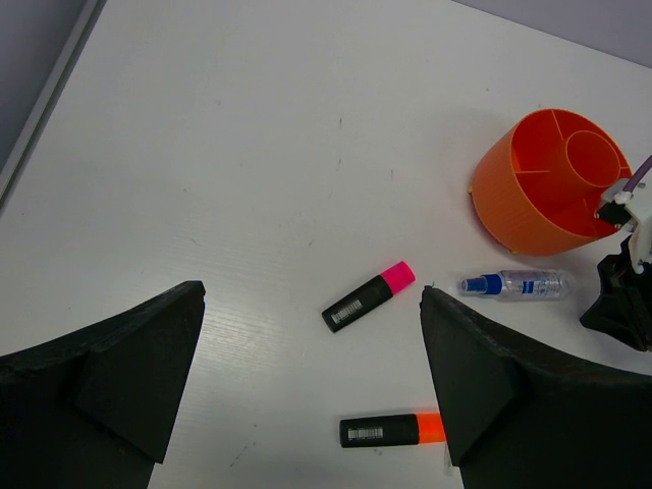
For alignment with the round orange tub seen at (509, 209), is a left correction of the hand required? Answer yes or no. no
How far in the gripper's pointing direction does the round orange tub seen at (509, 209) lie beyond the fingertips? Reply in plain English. The approach depth from the fingertips to the round orange tub seen at (509, 209) is about 20.9 cm.
